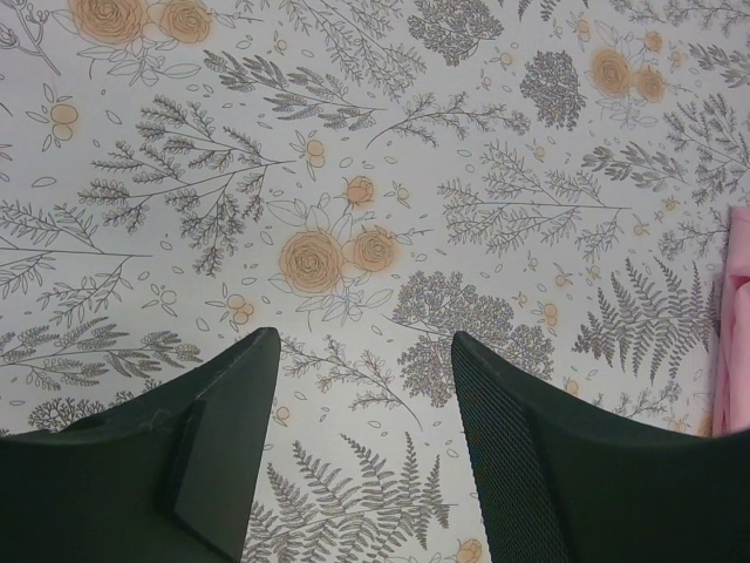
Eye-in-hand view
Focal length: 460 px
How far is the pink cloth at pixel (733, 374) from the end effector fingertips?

About 39.8 centimetres.

